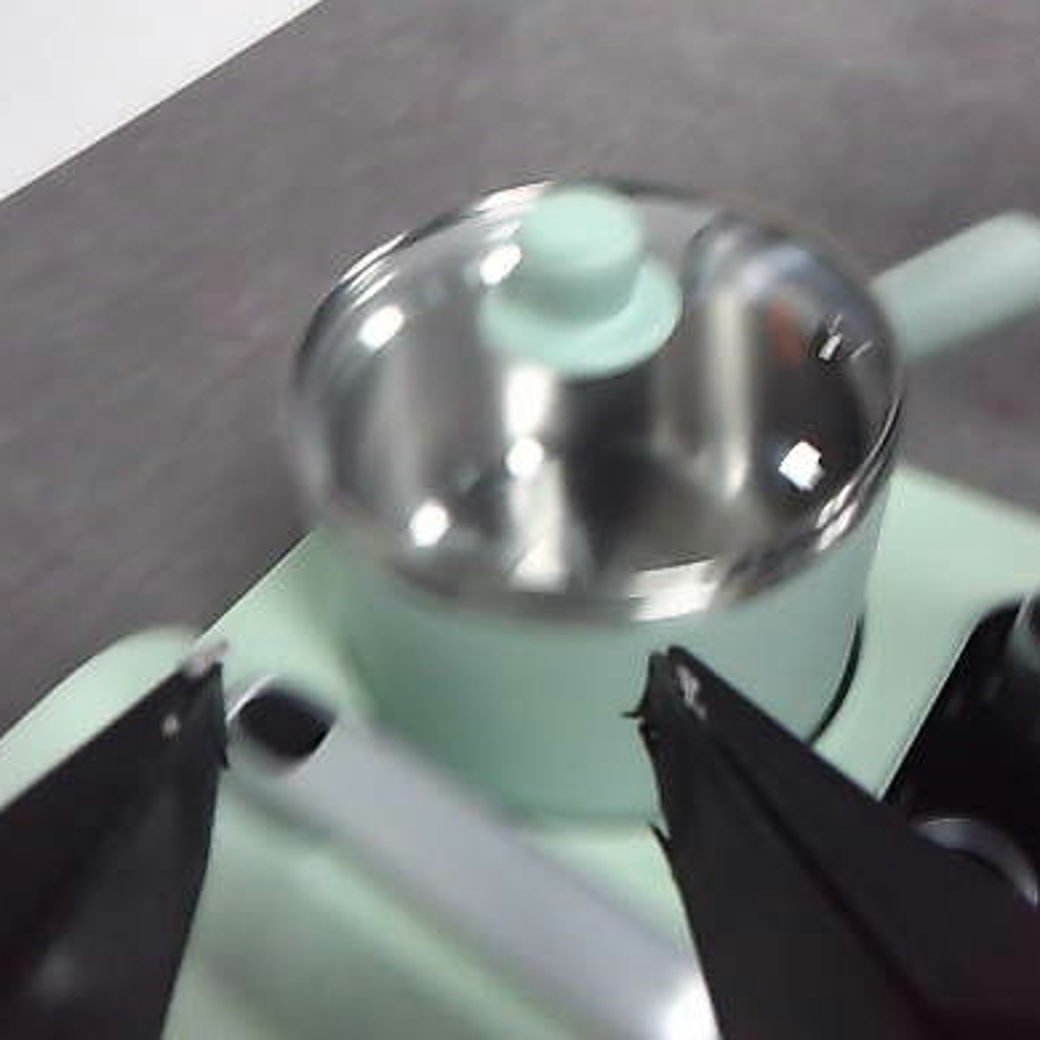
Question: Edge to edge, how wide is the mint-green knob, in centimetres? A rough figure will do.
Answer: 4 cm

